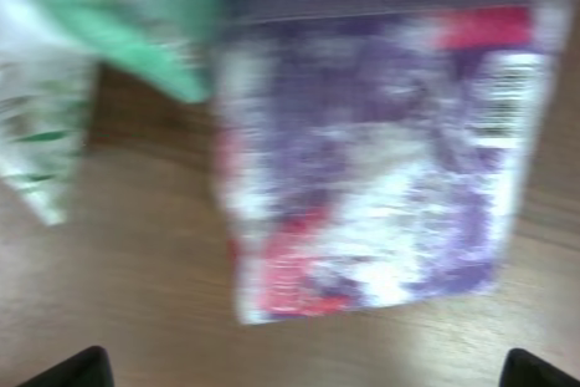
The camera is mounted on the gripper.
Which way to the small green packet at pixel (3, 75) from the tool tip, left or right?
Left.

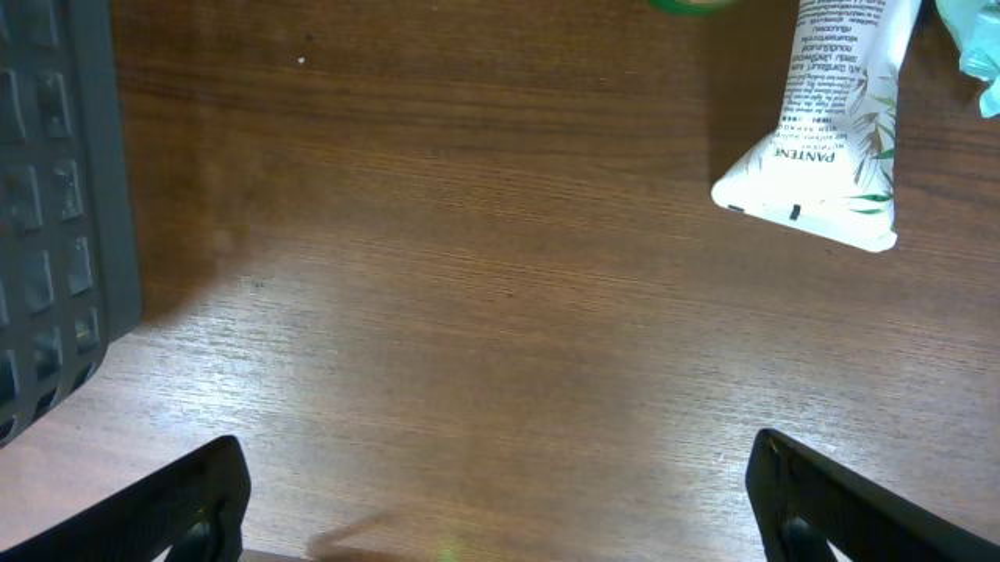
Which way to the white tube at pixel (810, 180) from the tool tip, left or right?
Right.

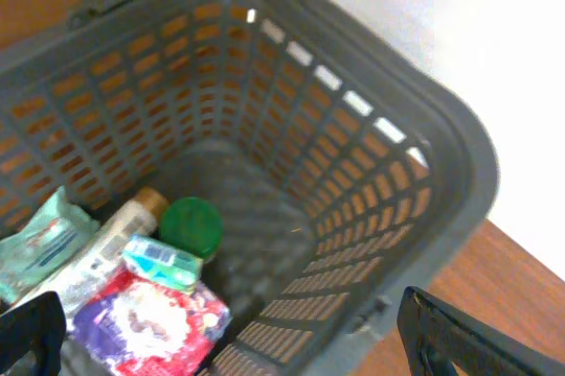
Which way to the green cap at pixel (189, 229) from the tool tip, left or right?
Left.

